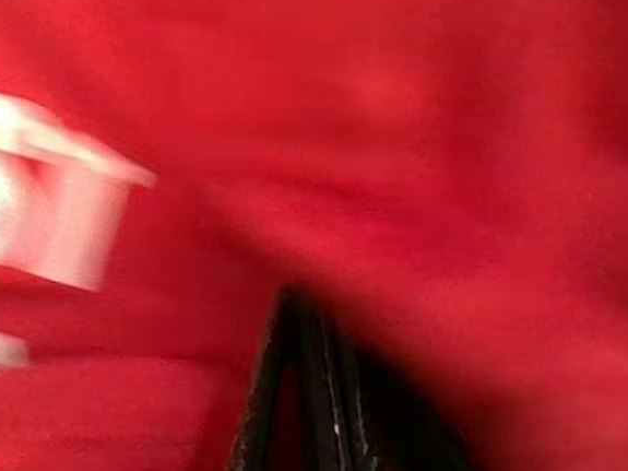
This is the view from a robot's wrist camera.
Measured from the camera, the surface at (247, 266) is 4.1 inches away.
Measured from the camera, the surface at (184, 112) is 3.9 inches away.
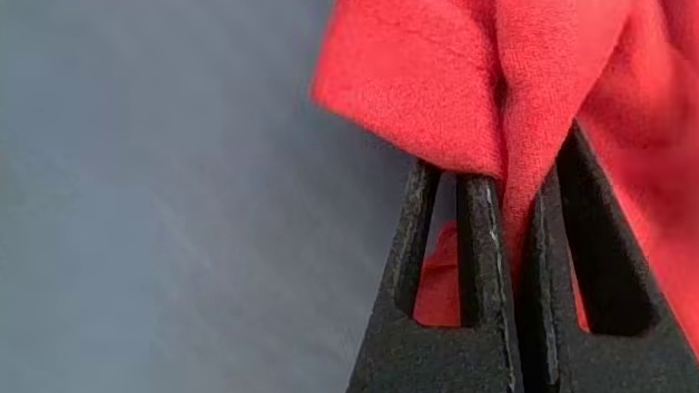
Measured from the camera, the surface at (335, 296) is 5.6 inches away.
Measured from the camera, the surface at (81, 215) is 5.8 inches away.
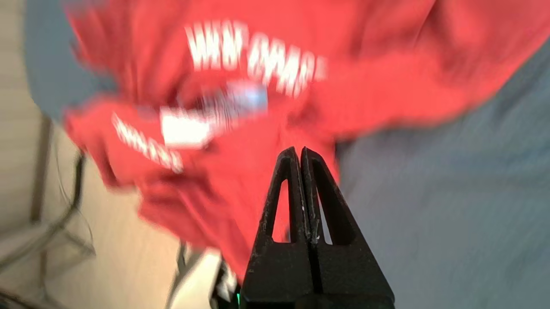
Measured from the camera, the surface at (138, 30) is 9.5 inches away.
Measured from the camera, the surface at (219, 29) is 8.7 inches away.
